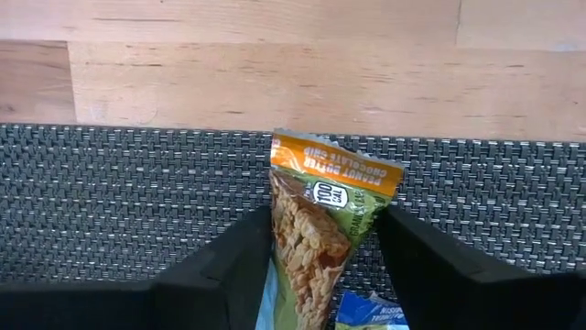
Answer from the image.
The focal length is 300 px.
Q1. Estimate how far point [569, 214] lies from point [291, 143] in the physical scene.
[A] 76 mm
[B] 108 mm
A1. [B] 108 mm

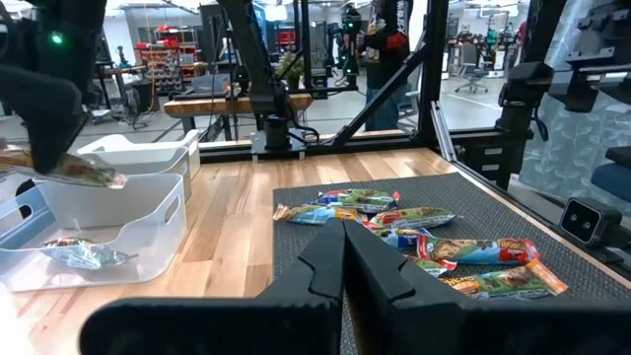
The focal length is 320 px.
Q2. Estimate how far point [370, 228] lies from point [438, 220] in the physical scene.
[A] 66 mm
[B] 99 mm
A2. [B] 99 mm

